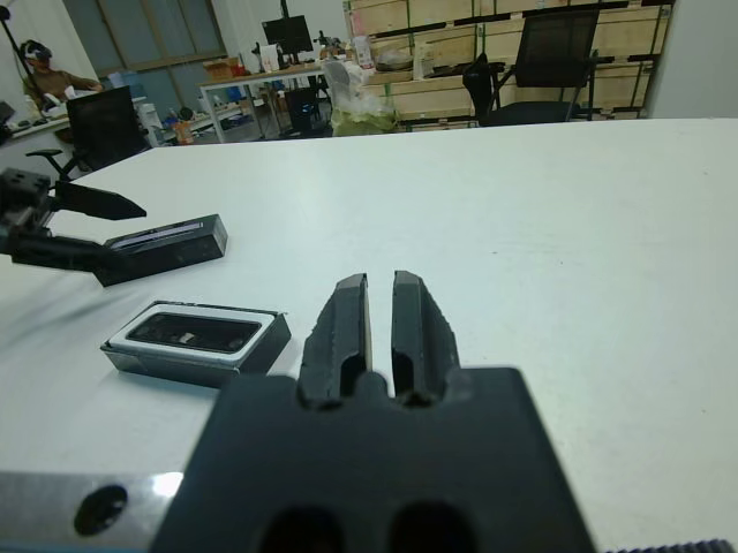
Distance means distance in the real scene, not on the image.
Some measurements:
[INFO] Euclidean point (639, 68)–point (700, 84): 38.6 cm
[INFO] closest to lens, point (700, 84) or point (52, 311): Point (52, 311)
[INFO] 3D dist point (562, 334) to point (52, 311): 41.0 cm
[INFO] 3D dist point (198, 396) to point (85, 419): 6.7 cm
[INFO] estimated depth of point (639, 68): 202.1 cm
